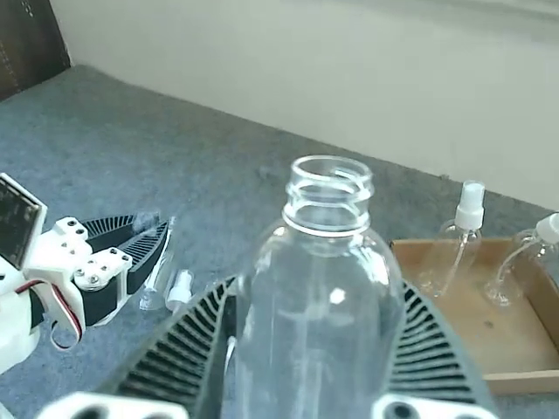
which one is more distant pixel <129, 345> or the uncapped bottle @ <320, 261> pixel <129, 345>
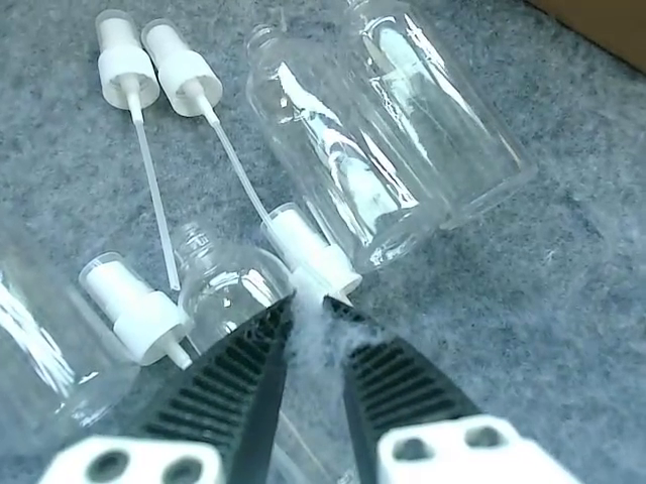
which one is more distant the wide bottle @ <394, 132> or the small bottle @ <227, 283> the wide bottle
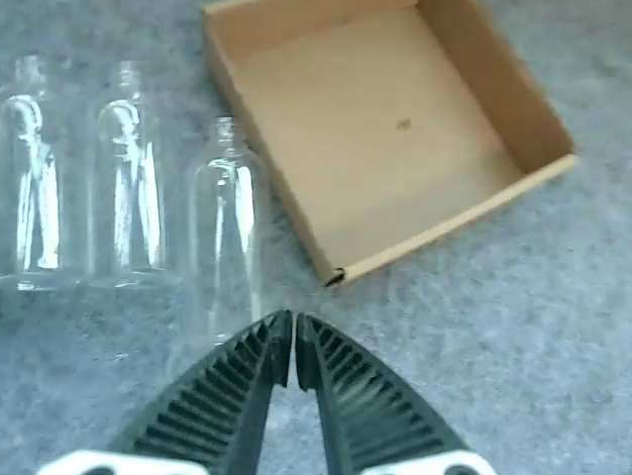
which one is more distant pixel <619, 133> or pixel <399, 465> pixel <619, 133>
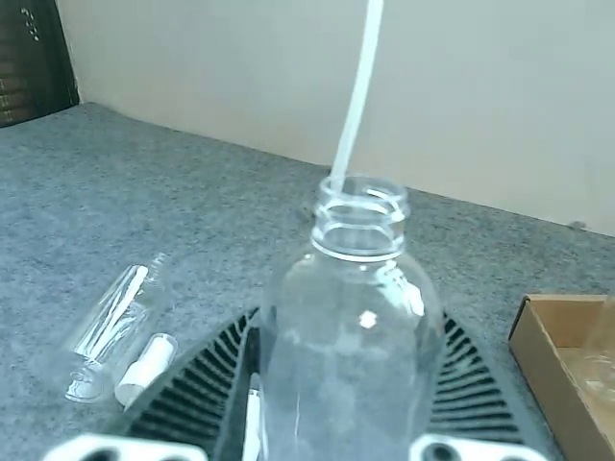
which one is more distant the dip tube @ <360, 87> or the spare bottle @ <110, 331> the dip tube
